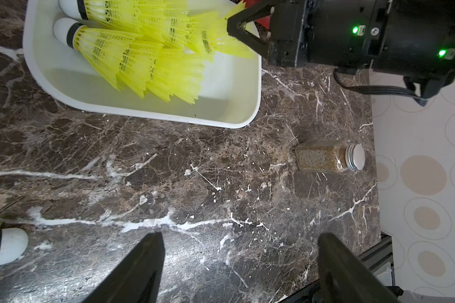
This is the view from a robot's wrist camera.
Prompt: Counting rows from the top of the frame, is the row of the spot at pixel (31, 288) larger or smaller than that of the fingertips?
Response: Larger.

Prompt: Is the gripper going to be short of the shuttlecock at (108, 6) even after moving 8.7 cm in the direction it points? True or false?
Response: True.

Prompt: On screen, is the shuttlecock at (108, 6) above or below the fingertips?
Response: Above.

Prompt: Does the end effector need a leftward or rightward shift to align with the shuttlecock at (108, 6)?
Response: left

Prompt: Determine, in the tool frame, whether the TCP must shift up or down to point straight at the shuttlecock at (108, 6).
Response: Up.

